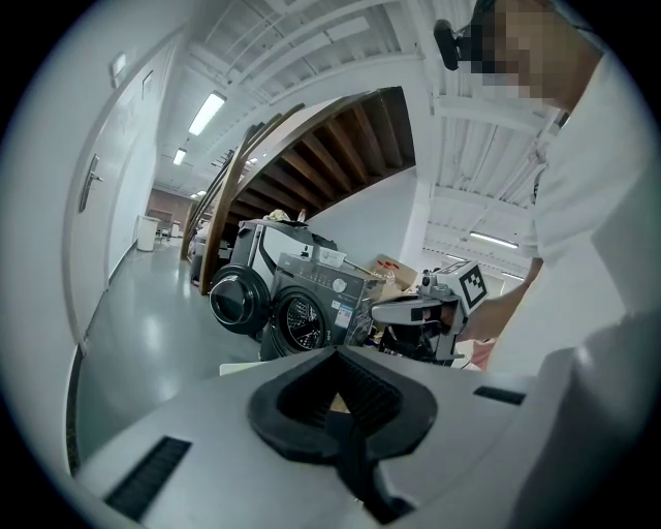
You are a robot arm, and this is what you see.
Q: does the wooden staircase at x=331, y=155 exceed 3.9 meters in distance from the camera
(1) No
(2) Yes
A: (1)
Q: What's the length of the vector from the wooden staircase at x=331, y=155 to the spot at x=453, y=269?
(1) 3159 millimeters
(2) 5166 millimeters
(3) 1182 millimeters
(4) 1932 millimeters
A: (4)
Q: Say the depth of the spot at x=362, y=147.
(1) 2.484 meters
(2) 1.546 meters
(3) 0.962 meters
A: (2)
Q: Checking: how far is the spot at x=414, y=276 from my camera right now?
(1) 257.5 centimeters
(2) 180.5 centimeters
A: (2)
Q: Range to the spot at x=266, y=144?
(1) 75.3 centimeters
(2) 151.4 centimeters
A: (2)
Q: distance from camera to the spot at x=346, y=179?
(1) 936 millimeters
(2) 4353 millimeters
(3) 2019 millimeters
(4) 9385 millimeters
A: (3)
